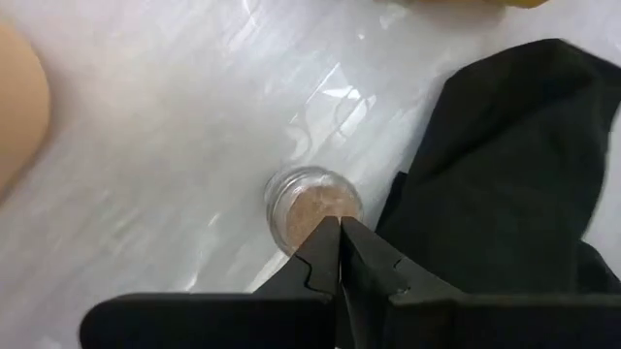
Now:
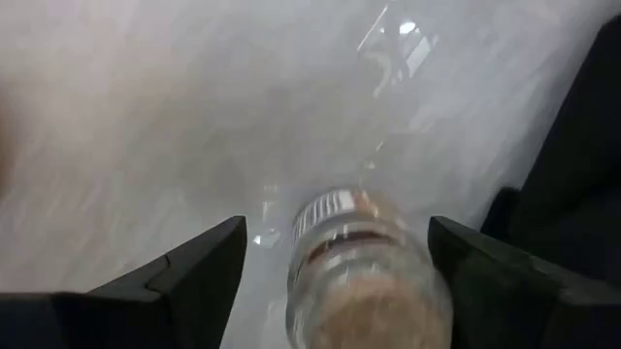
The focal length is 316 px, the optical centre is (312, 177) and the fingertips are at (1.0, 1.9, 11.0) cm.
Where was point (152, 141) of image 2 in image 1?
[173, 128]
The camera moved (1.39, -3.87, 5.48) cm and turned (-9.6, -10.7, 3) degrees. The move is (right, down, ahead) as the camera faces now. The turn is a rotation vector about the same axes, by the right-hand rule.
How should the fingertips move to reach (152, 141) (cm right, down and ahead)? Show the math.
Match in image 1: (173, 128)
Lens distortion: small
Without the rotation = (173, 128) rotated by (9.6, 10.7, -3) degrees = (231, 82)
Parallax in x = 231 - 152 = 79 px
Pixels from centre = 231 - 312 = -81 px
Depth = (focal length * move right - pixels from centre * move ahead) / parallax = (316 * 1.39 - (-81) * 5.48) / 79 = (439.24 - (-443.88)) / 79 = 883.12 / 79 = 11.2 cm
Right of the camera = (x - centre x) * depth / focal length = (152 - 312) * 11.2 / 316 = -5.7 cm
Down from the camera = (y - centre y) * depth / focal length = (141 - 177) * 11.2 / 316 = -1.3 cm
From the fingertips = (right, down, depth) - fingertips = (-5.7, -1.3, 11.2) - (1.0, 1.9, 11.0) = (-6.7, -3.2, 0.2) cm
Would the fingertips close on that exact spot? no
